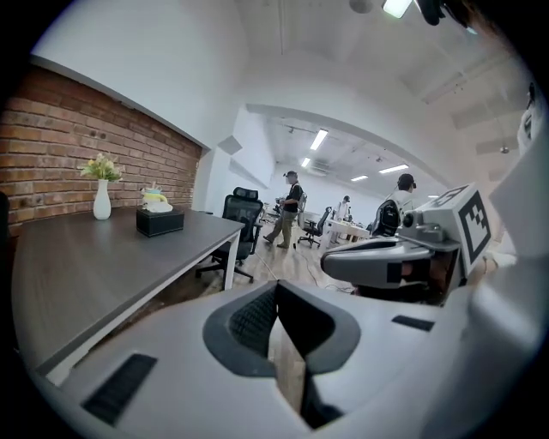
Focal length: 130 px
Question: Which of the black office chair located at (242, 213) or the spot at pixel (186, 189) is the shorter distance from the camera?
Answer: the spot at pixel (186, 189)

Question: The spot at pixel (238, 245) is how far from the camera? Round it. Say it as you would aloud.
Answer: one hundred thirty-one centimetres

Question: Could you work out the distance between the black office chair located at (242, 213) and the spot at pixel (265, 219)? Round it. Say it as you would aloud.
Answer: three hundred five centimetres

